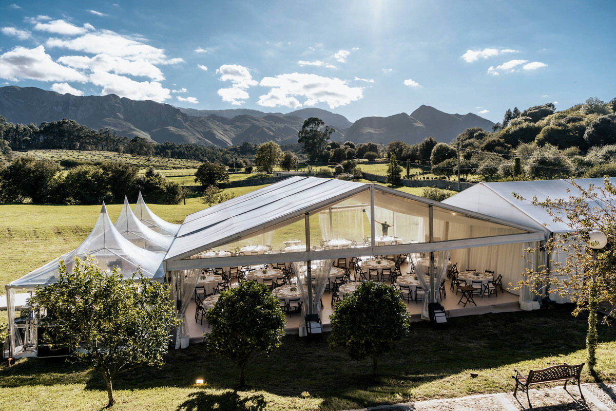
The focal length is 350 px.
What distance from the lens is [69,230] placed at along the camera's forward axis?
75.5 feet

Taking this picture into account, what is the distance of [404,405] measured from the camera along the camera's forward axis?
19.0 feet

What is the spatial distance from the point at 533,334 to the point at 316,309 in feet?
18.5

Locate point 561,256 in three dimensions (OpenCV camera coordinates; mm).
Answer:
(7653, 1543, 10469)

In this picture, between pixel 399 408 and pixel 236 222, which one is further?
pixel 236 222

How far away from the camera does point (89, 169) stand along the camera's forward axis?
43656mm

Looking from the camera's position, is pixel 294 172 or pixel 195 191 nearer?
pixel 195 191

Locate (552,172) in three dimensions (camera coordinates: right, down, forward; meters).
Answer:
(28.79, -3.91, 40.88)

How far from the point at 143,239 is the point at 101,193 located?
3382 cm

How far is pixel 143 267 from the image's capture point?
9.58 metres

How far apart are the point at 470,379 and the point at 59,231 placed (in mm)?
25083

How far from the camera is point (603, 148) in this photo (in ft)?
138

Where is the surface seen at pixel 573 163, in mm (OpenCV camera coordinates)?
(31967, -5106, 41781)

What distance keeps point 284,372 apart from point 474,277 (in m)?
7.50

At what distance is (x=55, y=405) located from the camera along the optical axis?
6273mm

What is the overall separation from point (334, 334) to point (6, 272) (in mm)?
16375

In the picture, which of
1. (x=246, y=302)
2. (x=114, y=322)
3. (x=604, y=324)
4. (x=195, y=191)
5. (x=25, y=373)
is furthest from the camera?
(x=195, y=191)

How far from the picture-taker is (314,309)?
9586mm

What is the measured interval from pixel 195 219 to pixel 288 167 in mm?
47801

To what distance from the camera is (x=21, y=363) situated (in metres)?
8.28

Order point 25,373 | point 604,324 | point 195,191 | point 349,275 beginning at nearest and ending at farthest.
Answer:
point 25,373
point 604,324
point 349,275
point 195,191

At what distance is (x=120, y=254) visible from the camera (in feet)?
32.6
